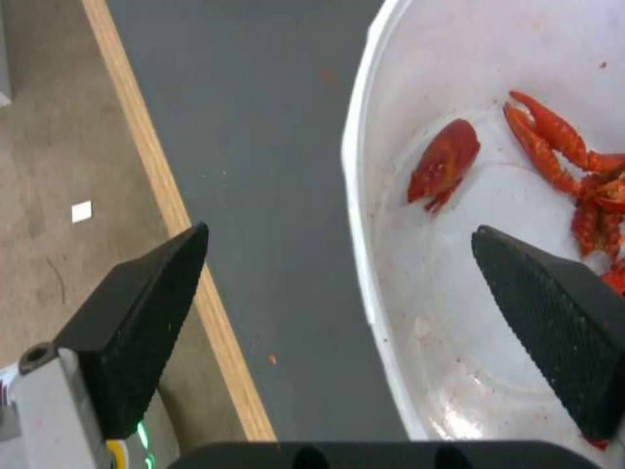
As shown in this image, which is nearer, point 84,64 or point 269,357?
point 269,357

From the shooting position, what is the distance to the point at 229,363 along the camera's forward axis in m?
0.192

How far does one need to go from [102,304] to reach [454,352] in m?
0.183

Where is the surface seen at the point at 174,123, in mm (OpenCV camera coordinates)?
(-100, -60, 228)

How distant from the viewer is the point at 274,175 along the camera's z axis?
0.218 meters

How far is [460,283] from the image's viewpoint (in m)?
0.201

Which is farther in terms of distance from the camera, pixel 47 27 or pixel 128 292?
pixel 47 27

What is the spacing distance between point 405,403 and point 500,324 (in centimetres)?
12.8

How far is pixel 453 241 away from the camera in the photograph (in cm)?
20.7

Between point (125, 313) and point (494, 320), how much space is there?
0.200 meters

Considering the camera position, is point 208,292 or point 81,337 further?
point 208,292

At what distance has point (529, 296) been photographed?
3.57 inches

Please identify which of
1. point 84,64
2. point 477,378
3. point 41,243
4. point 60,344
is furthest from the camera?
point 84,64

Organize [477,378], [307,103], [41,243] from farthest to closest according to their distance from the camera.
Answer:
1. [41,243]
2. [307,103]
3. [477,378]

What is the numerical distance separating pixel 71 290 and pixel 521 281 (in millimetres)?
1198

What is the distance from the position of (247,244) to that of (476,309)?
149 mm

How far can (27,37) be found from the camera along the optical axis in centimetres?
118.9

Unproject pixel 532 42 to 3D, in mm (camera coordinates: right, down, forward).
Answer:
(135, -88, 194)

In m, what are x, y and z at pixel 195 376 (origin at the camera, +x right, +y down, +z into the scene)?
(-0.344, 0.312, 0.920)

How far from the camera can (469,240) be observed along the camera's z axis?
20.7 centimetres

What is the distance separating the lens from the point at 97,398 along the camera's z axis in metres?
0.069

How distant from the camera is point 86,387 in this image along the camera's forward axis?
6.8 centimetres

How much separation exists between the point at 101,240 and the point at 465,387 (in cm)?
113.0
